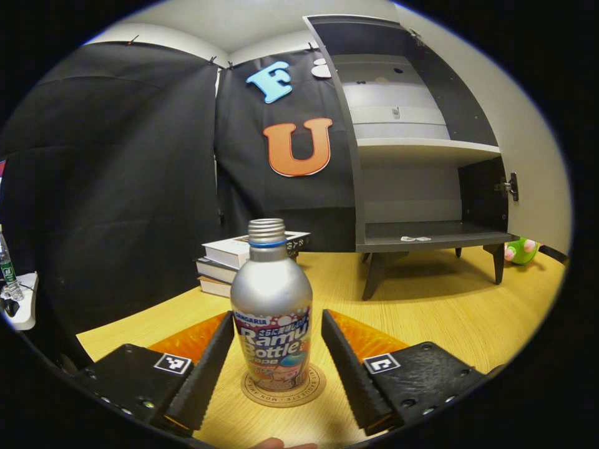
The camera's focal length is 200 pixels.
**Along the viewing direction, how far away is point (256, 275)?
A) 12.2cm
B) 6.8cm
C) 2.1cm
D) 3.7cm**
A

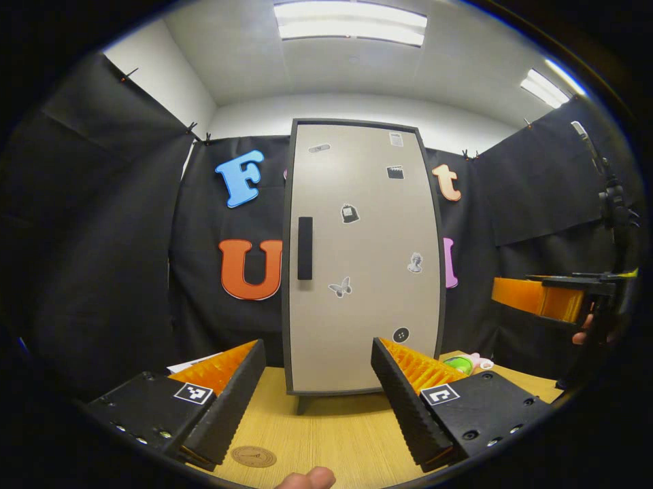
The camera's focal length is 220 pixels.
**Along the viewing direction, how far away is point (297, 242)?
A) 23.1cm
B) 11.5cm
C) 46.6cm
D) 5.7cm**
C

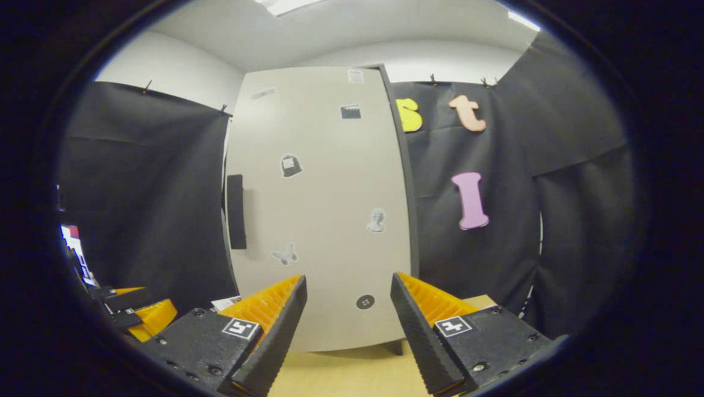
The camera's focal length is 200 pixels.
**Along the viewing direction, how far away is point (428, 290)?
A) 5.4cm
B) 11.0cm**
B

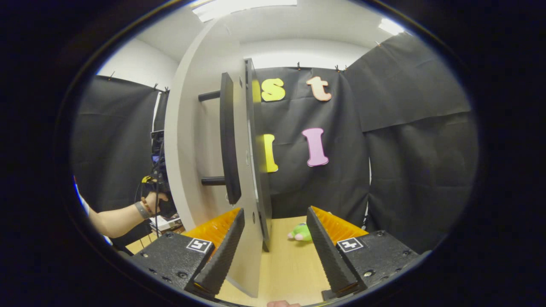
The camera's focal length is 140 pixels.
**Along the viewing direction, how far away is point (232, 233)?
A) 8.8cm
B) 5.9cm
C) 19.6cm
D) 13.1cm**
A

